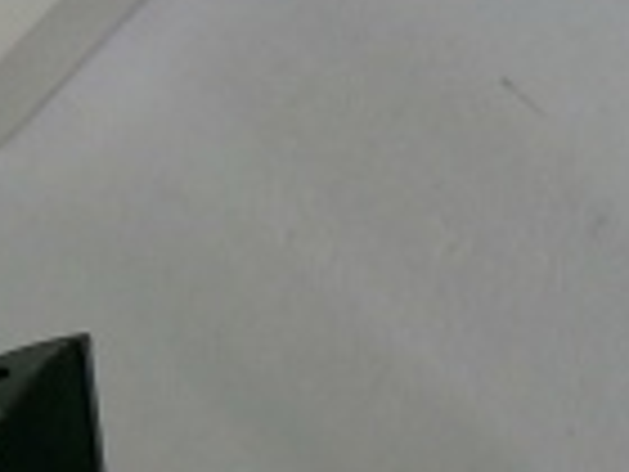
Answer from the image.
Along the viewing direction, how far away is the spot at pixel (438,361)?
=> Roughly 24.3 centimeters
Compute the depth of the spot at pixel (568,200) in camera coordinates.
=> Roughly 25.3 centimeters
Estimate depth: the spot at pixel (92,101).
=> Roughly 26.1 centimeters
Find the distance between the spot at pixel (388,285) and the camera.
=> Roughly 24.8 centimeters
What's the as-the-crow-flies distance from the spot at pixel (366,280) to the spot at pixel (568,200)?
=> Roughly 5.7 centimeters
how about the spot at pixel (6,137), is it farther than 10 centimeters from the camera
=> Yes
